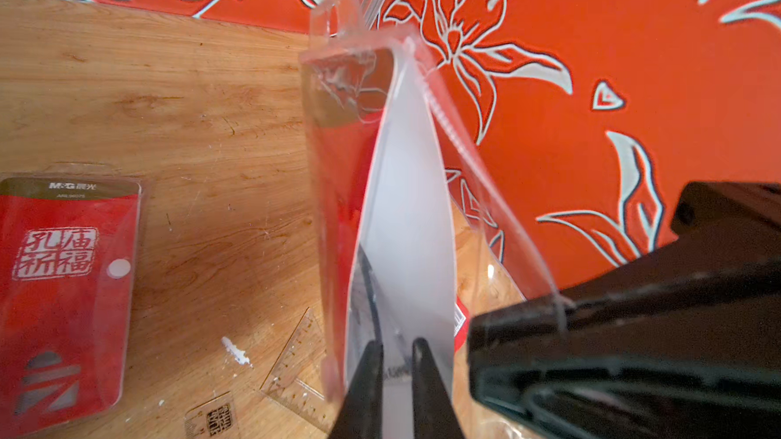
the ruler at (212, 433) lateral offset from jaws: 5.0 in to the left
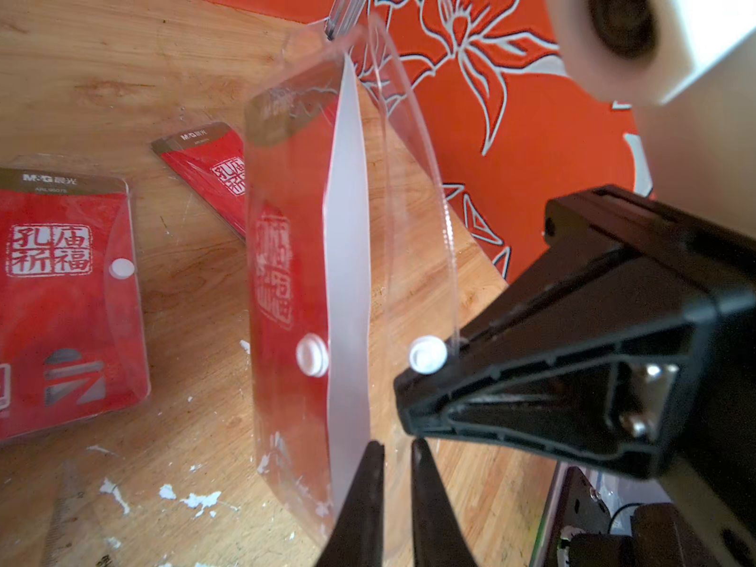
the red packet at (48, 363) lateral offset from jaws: 7.6 in to the left
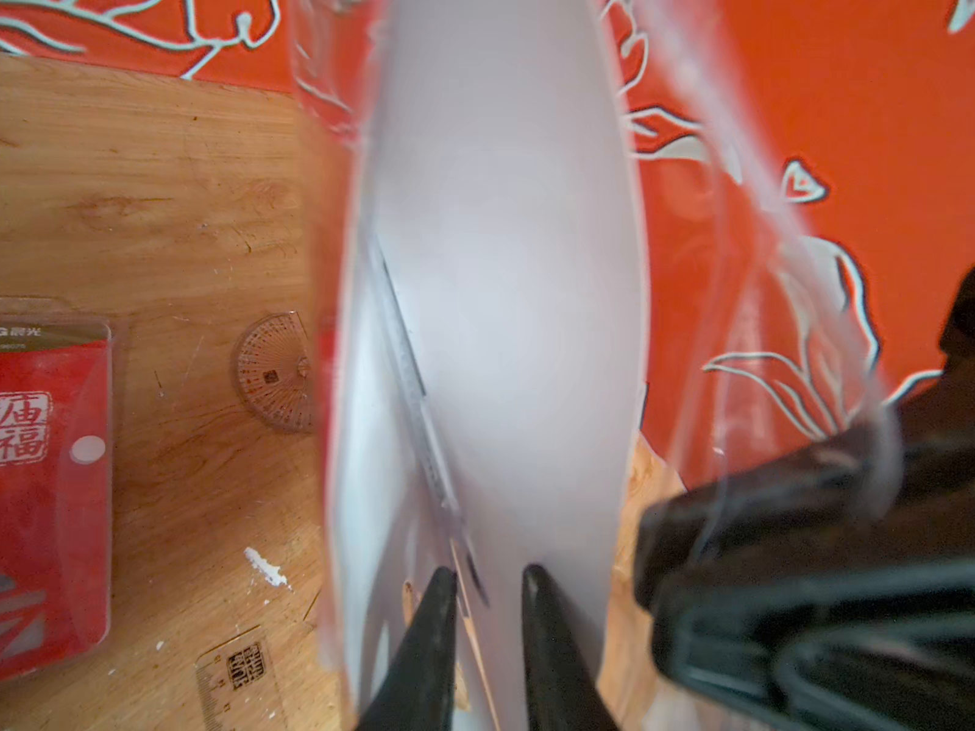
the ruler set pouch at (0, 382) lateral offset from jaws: 9.6 in to the left
